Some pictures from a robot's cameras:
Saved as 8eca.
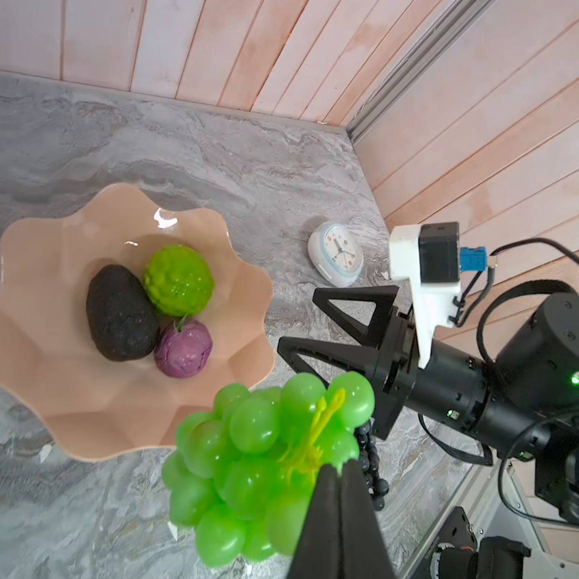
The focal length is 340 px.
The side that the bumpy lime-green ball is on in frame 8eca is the left.
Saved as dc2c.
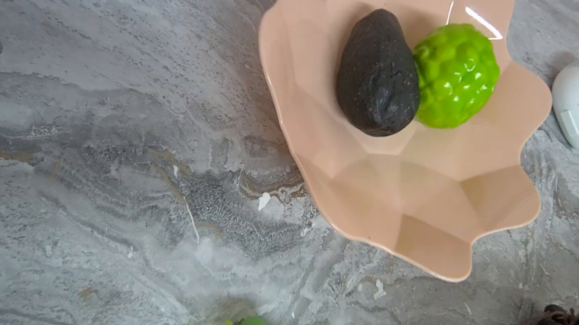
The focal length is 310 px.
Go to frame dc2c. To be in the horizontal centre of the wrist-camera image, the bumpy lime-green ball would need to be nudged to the left.
